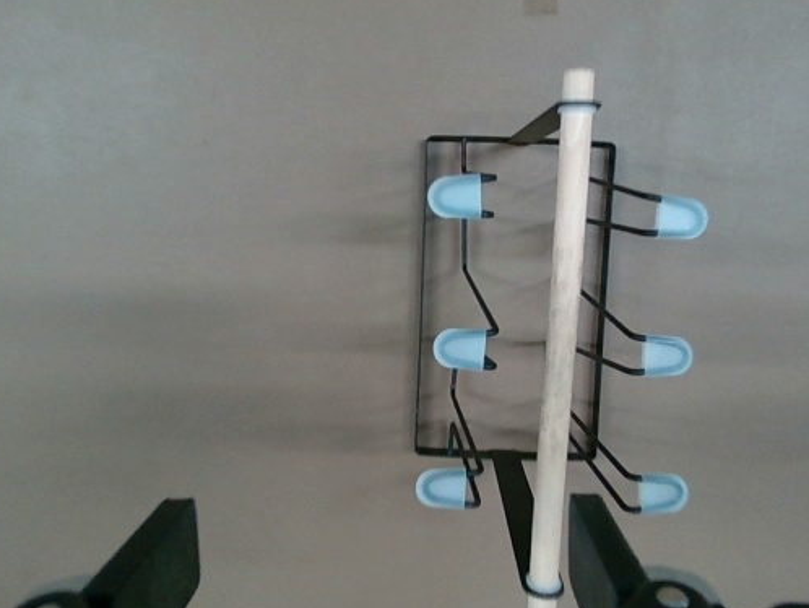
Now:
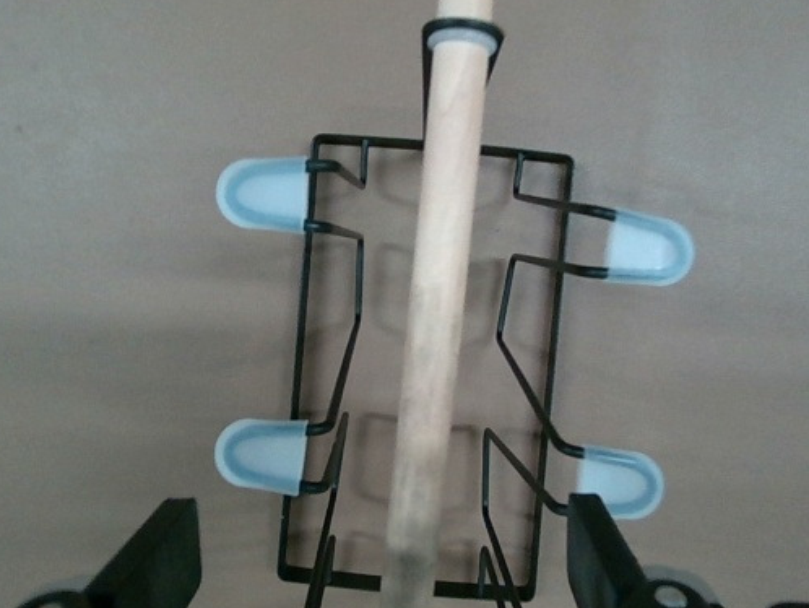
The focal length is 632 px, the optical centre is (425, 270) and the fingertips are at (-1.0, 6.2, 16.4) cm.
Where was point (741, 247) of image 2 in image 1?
[738, 202]
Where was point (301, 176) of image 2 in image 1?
[477, 186]
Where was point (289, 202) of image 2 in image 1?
[471, 202]
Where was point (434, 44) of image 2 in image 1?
[562, 112]
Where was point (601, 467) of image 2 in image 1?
[656, 346]
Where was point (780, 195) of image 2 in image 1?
[766, 163]
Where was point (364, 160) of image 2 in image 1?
[464, 152]
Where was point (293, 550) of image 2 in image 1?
[422, 435]
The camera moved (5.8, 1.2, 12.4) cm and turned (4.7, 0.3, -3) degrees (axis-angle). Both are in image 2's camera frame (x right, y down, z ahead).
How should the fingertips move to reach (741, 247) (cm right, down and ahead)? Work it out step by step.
Match in image 1: (738, 202)
Lens distortion: small
Corrected for the turn = (738, 202) rotated by (-4.7, -0.3, 3) degrees = (734, 270)
Shift in y = 270 - 247 = 23 px
Pixels from centre = 270 - 270 = 0 px
Depth = (focal length · move down - pixels from centre · move ahead) / shift = (632 · 1.2 - 0 · 12.4) / 23 = (758.4 - 0) / 23 = 758.4 / 23 = 33.0 cm
Right of the camera = (x - centre x) · depth / focal length = (741 - 425) · 33.0 / 632 = 16.5 cm
Down from the camera = (y - centre y) · depth / focal length = (247 - 270) · 33.0 / 632 = -1.2 cm
Offset = (right, down, depth) - fingertips = (16.5, -1.2, 33.0) - (-1.0, 6.2, 16.4) = (17.5, -7.4, 16.6) cm
Between the fingers? no
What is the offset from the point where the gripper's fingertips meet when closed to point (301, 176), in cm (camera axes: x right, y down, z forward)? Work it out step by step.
Match in image 1: (477, 186)
Lens distortion: small
Corrected for the turn = (477, 186) rotated by (-4.7, -0.3, 3) degrees = (476, 241)
Shift in x = 476 - 301 = 175 px
Pixels from centre = 476 - 425 = 51 px
Depth = (focal length · move right - pixels from centre · move ahead) / shift = (632 · 5.8 - 51 · 12.4) / 175 = (3665.6 - 632.4) / 175 = 3033.2 / 175 = 17.3 cm
Right of the camera = (x - centre x) · depth / focal length = (301 - 425) · 17.3 / 632 = -3.4 cm
Down from the camera = (y - centre y) · depth / focal length = (176 - 270) · 17.3 / 632 = -2.6 cm
Offset = (right, down, depth) - fingertips = (-3.4, -2.6, 17.3) - (-1.0, 6.2, 16.4) = (-2.4, -8.8, 0.9) cm
Between the fingers? no
